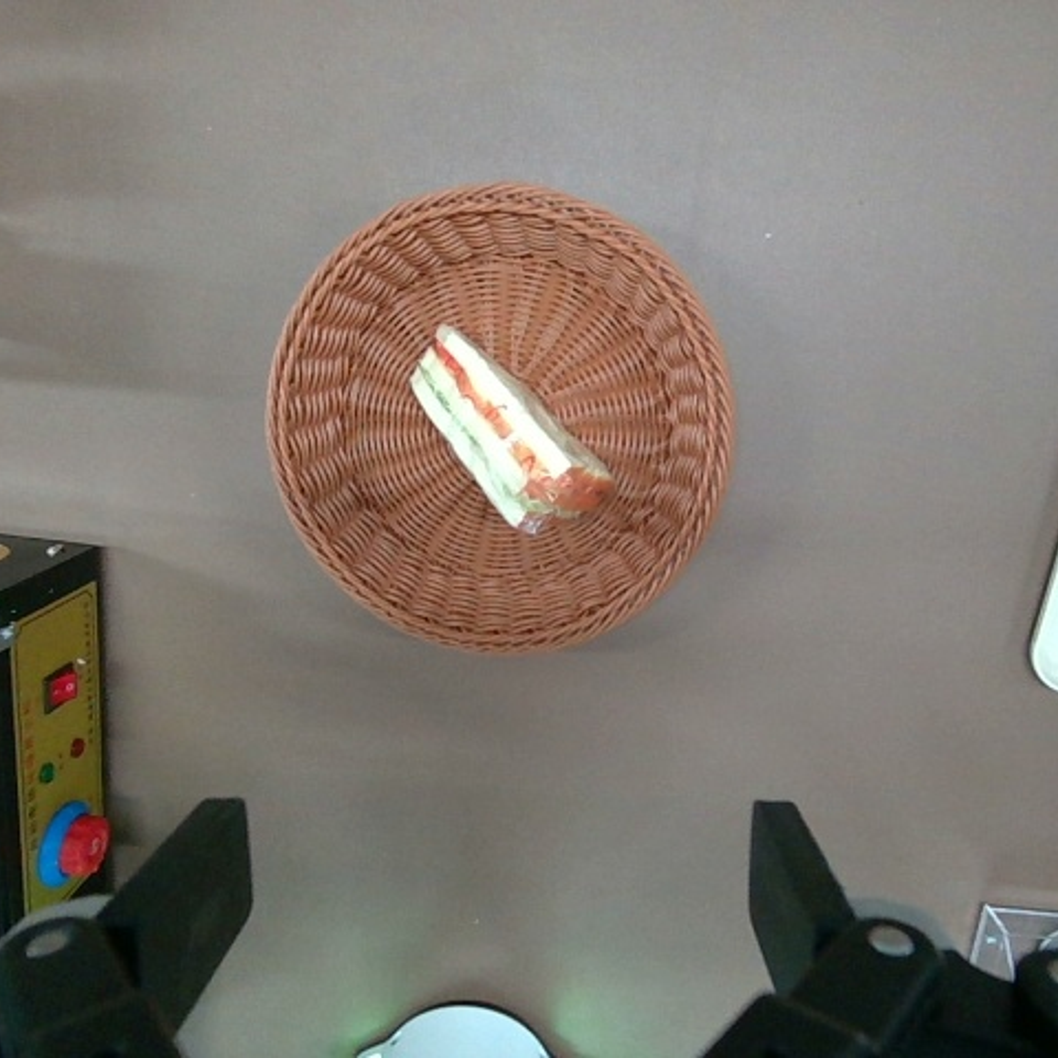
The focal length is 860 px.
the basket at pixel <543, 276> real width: 28.8 centimeters
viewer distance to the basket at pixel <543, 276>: 55.0 centimeters
